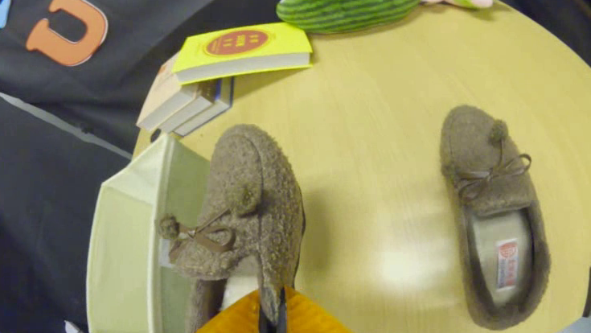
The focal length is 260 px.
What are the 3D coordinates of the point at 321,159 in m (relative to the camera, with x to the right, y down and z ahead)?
(0.037, -0.012, 0.374)

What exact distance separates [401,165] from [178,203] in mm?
261

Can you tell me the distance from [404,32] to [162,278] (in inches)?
21.63

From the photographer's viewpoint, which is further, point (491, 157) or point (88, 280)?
point (88, 280)

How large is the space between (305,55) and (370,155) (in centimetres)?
26.5

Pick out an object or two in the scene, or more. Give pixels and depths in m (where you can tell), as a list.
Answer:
- tabletop (390, 133): 0.333 m
- open box (125, 245): 0.330 m
- shoe (245, 205)

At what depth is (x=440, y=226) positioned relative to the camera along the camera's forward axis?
0.250 m

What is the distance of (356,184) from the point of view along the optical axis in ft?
1.074

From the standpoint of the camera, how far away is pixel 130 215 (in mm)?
362

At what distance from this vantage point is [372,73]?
0.394 metres

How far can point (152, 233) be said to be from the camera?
0.675 ft

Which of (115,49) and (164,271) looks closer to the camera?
(164,271)

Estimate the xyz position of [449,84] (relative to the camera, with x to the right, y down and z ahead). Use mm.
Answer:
(219, -137, 312)

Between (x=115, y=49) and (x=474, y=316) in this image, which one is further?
(x=115, y=49)

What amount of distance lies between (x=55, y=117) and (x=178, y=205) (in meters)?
1.114

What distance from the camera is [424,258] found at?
24.3 cm

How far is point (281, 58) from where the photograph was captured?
45.7 cm

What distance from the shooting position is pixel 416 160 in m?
0.299
